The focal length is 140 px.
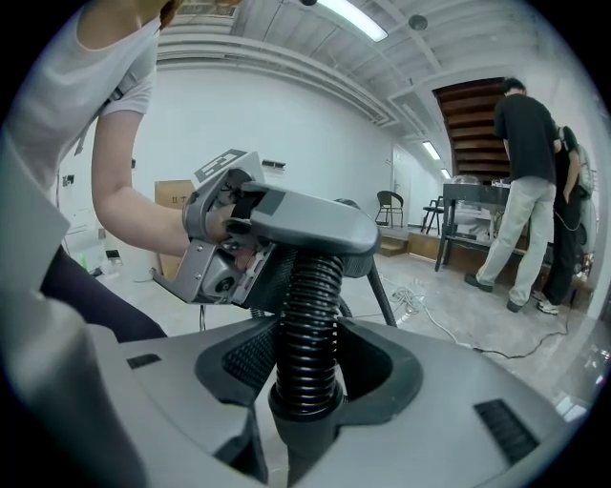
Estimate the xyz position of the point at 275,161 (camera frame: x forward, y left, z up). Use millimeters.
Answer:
(1663, 406, 1069)

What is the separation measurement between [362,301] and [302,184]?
172.4 cm

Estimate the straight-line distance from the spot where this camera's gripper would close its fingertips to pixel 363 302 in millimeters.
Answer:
737

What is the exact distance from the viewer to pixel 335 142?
6.765 feet

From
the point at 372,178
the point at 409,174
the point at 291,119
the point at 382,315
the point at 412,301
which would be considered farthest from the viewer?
the point at 409,174

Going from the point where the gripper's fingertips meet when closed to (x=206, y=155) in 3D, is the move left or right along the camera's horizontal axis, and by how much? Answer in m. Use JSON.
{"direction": "left", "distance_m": 1.146}

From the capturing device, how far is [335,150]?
209.1 cm

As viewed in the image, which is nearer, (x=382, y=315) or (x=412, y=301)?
(x=382, y=315)

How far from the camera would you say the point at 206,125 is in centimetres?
119.4

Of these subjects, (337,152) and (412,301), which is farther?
(337,152)

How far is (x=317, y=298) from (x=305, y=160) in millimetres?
2188

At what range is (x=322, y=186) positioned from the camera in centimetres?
210.4

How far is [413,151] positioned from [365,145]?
98.27 inches

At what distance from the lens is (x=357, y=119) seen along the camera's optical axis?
2173mm

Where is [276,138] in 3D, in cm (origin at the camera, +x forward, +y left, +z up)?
(163.2, 40.9, 141.5)

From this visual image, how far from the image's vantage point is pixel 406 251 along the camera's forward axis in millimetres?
1827

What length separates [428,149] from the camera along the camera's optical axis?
2.776m

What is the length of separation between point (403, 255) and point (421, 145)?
3.977m

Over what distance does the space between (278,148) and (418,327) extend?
2.214m

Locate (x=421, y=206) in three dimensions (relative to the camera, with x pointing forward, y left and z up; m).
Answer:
(4.009, -3.827, 1.310)

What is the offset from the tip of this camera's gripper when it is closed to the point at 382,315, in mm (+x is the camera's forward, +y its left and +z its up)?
(502, -368, -288)

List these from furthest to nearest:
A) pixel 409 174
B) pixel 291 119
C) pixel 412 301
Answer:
pixel 409 174 > pixel 291 119 > pixel 412 301

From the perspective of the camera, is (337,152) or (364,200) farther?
(364,200)

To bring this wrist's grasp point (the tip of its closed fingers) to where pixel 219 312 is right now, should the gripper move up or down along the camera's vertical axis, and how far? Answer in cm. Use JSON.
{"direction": "down", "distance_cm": 26.3}

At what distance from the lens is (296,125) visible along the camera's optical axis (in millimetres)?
1706

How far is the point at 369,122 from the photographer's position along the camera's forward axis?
2.326 m

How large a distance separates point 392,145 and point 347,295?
3.857 meters
